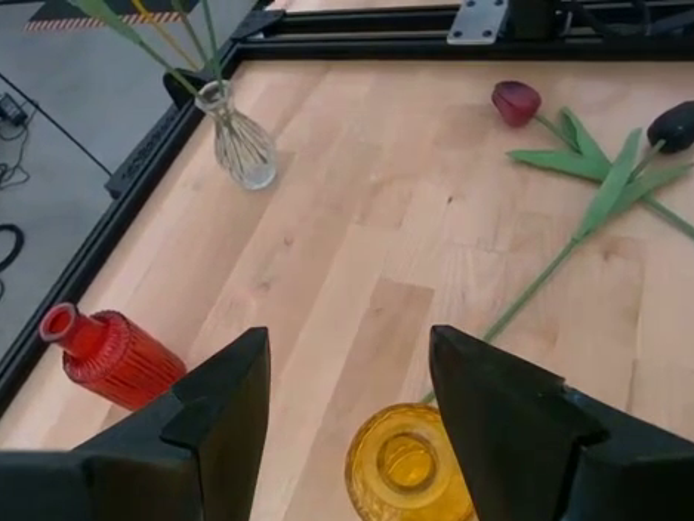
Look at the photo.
**If the yellow vase tows the near-black tulip at column 681, row 122 behind it, which way is the pair heading in the image, left or right?**
left

**In the camera's view, which direction should the gripper travel to reach the yellow vase, right or left?**
right

**If you cut the photo vertically between the near-black tulip at column 681, row 122 and the maroon tulip at column 517, row 102, would the maroon tulip at column 517, row 102 be on the right-hand piece?**
no

**To centre the maroon tulip at column 517, row 102 in the photo, should the camera be panned left or right?**
right

**If the lens is focused on the near-black tulip at column 681, row 122, should I tell the photographer to turn the focus farther or nearer to sharpen the yellow vase?**
nearer

**Making a collage where they overlap and the real depth order is kept, which of the yellow vase or the near-black tulip at column 681, row 122 goes behind?**
the near-black tulip

